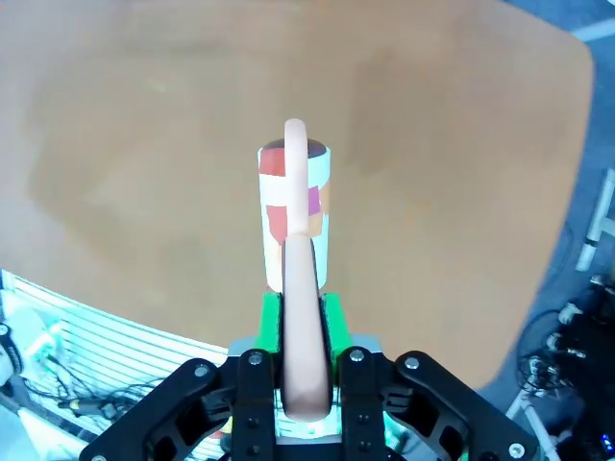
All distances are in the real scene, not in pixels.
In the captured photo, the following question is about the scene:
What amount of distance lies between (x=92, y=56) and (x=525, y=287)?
0.747 metres

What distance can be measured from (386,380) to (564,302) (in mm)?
1663

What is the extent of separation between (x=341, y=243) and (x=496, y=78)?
0.306 meters

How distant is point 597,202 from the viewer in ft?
3.683

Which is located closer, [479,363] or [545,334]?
[479,363]

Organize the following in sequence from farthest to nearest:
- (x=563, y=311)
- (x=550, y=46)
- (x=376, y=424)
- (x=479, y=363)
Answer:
(x=563, y=311) > (x=479, y=363) > (x=550, y=46) > (x=376, y=424)

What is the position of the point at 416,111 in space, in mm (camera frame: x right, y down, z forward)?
(135, -157, 401)

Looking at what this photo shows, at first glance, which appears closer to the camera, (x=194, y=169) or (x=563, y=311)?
(x=194, y=169)

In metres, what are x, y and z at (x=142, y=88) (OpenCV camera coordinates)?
(-0.232, -0.211, 0.422)

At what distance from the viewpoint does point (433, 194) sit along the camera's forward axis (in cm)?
42.7

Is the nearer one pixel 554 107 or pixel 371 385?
pixel 371 385

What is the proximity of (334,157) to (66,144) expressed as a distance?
42.5 centimetres

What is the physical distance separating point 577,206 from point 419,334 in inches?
47.17

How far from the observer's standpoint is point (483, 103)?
387 mm

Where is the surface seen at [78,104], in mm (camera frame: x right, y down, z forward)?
(-360, -211, 434)

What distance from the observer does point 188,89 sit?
1.372 ft

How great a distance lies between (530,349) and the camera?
135.5 centimetres

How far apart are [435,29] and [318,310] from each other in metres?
0.404

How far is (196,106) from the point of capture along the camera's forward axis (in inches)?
16.66

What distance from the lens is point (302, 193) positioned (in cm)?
18.5

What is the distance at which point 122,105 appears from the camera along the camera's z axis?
1.411 feet

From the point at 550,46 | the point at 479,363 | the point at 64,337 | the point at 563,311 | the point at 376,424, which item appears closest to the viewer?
the point at 376,424

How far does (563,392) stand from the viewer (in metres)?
1.432
